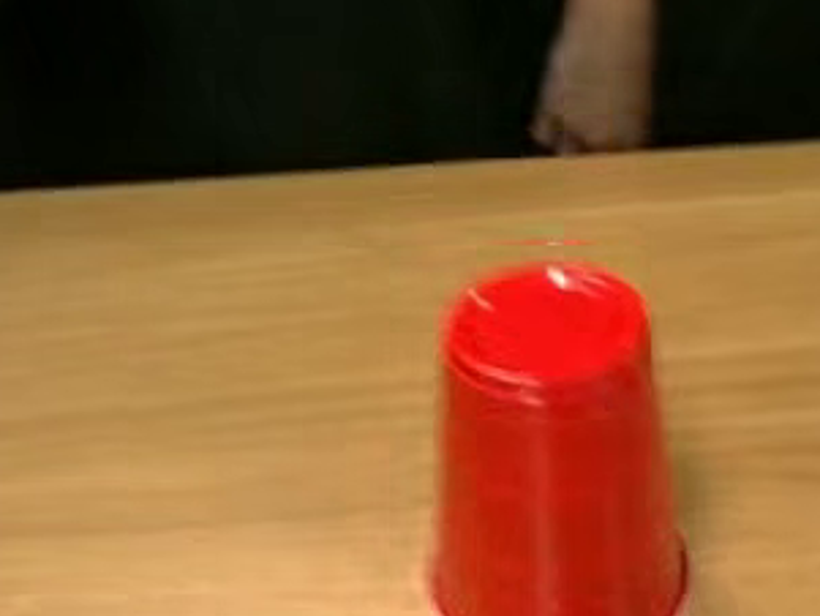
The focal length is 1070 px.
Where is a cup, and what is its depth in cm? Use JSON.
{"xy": [559, 560], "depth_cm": 32.8}
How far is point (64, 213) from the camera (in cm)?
62.3
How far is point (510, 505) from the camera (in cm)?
32.0
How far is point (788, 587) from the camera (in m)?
0.375
